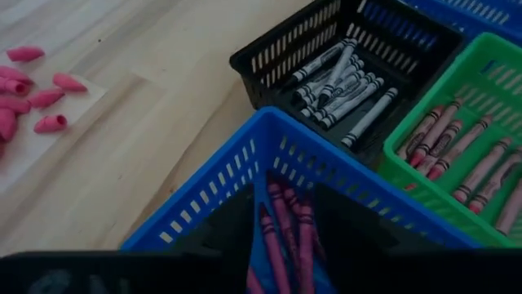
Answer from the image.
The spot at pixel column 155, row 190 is 0mm above the table.
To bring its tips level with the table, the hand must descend 79mm.
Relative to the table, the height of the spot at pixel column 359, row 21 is 26mm.
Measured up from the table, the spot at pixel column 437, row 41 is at 43mm.
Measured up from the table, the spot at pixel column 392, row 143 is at 58mm.
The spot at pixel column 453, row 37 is 52mm above the table.
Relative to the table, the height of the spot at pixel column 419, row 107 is 58mm.
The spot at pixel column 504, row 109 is 20mm above the table.
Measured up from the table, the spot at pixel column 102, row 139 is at 0mm.
